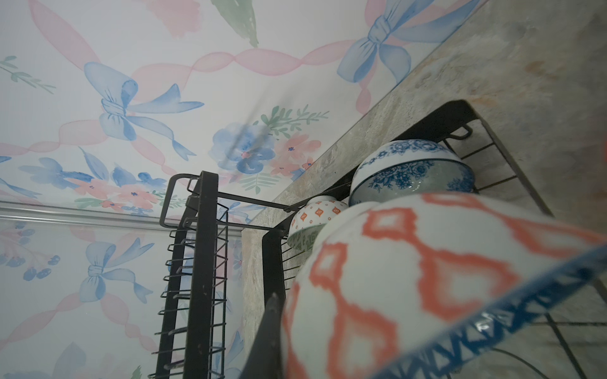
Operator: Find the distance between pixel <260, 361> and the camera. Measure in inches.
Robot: 2.4 in.
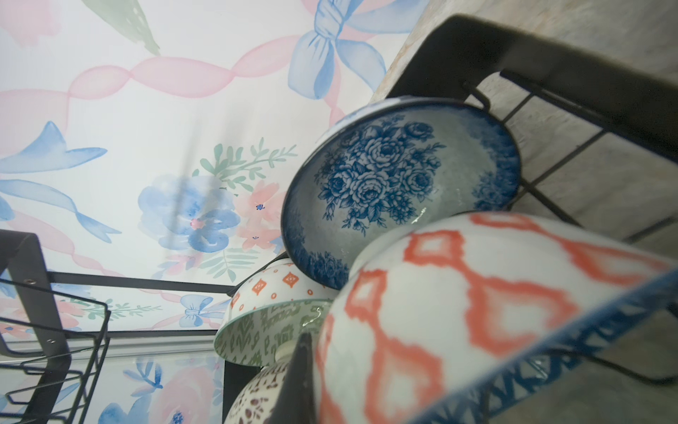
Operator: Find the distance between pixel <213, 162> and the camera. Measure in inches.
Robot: 12.1 in.
